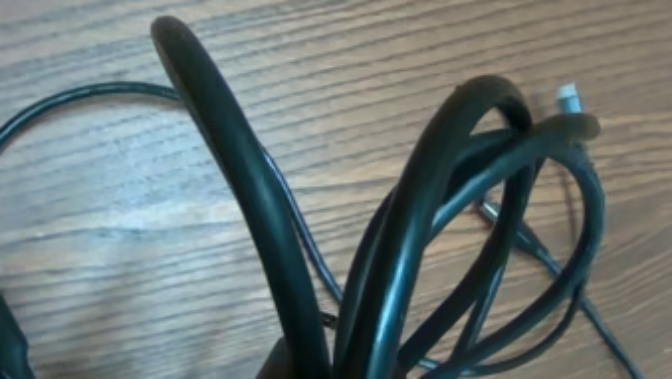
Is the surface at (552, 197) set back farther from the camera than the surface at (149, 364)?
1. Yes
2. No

1. Yes

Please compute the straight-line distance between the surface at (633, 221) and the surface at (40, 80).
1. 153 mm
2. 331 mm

2. 331 mm

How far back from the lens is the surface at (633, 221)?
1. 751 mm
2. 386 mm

2. 386 mm

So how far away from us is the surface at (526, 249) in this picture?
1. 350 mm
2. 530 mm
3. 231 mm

1. 350 mm

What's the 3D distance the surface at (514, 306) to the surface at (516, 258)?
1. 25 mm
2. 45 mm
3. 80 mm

1. 25 mm

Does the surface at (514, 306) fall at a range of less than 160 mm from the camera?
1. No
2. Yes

1. No

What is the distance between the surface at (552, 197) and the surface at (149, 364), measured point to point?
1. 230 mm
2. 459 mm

1. 230 mm

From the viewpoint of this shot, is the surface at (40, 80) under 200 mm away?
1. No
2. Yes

1. No

